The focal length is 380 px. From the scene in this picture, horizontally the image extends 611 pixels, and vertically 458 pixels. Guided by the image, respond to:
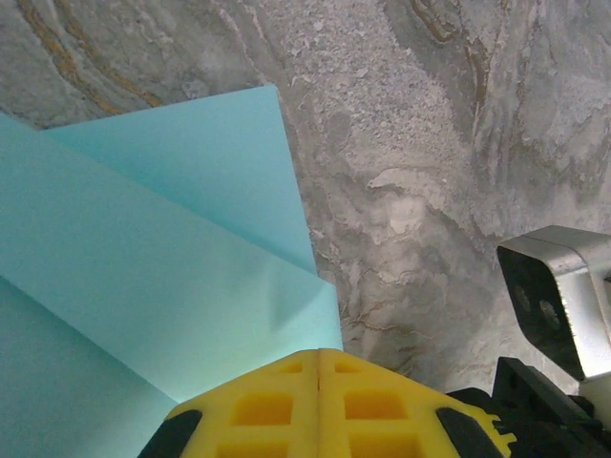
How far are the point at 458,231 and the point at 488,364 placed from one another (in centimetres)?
9.2

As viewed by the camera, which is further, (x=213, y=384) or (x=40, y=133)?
(x=213, y=384)

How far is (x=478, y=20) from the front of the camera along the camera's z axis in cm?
18.0

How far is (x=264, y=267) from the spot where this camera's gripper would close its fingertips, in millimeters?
32

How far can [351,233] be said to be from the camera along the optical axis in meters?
0.136

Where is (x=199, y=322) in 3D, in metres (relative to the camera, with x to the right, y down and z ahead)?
(-0.028, 0.024, 0.095)

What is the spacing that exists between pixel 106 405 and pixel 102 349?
14mm

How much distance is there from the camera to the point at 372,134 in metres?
0.138

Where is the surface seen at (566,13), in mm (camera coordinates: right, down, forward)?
(174, -146, 251)

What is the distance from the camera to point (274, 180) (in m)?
0.112

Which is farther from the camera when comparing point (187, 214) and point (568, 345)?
point (568, 345)

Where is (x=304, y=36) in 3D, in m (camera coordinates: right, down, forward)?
(-0.002, -0.059, 0.115)

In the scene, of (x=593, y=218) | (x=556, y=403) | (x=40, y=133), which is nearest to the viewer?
(x=40, y=133)

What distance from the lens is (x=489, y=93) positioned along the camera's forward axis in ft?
0.630

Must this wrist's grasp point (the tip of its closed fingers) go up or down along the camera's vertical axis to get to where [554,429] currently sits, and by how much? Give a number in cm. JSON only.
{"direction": "down", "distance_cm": 3.0}

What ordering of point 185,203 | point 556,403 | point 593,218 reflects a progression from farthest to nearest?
1. point 593,218
2. point 556,403
3. point 185,203

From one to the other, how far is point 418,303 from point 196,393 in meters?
0.105

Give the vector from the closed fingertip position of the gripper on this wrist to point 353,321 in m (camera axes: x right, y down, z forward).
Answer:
(0.015, -0.001, 0.047)

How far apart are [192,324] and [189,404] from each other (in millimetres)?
30

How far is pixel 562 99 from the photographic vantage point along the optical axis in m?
0.261

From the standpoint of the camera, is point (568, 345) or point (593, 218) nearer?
point (568, 345)

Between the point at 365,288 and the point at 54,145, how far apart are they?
107mm

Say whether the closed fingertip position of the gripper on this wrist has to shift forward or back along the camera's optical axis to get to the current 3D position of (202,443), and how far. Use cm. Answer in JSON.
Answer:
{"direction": "back", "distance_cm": 3.7}

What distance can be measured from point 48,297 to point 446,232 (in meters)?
0.155

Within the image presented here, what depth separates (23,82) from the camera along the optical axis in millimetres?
73

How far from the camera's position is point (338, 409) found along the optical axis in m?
0.063

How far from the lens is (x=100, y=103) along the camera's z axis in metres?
0.081
